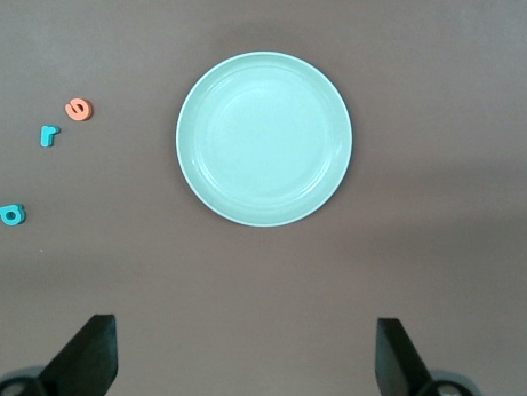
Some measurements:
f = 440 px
Q1. Tell me whether the green plate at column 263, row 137 is above or below the gripper axis in the wrist view, and how far. I need it in inches. A rough figure will do.
A1. 2 inches up

Q2. Along the approach axis only, how far from the fingertips to the green plate, in inches? A rough figure will do.
A2. About 14 inches

